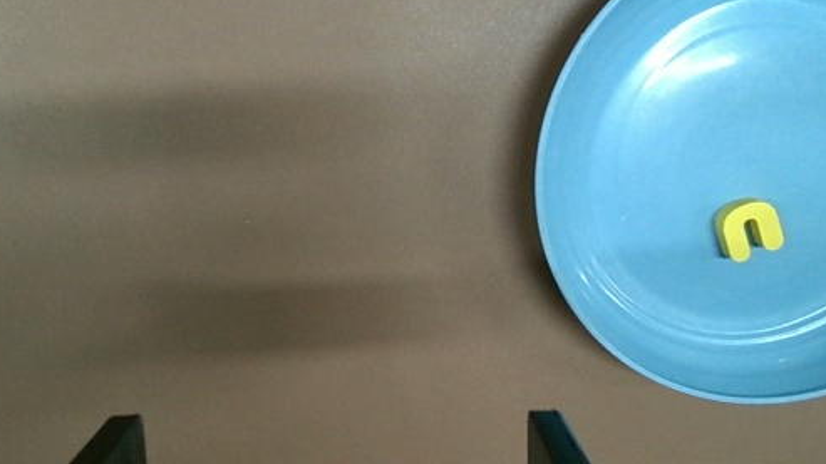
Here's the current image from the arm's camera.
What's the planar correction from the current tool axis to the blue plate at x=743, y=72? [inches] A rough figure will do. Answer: Right: 6 in; up: 4 in.
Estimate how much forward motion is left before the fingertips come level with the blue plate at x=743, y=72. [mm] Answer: Roughly 111 mm.
